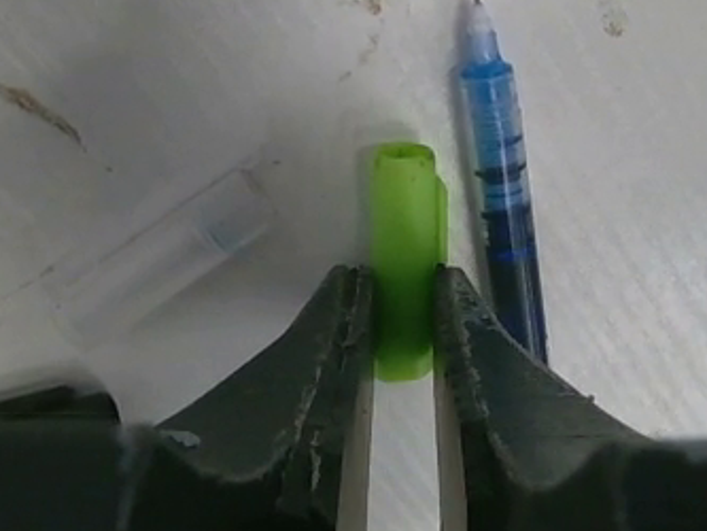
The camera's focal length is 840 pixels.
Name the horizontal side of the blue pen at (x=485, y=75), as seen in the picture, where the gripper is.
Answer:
left
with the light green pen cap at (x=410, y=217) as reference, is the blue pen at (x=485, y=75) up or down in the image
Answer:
up
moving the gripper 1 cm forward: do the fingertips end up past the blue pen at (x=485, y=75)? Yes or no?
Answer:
no
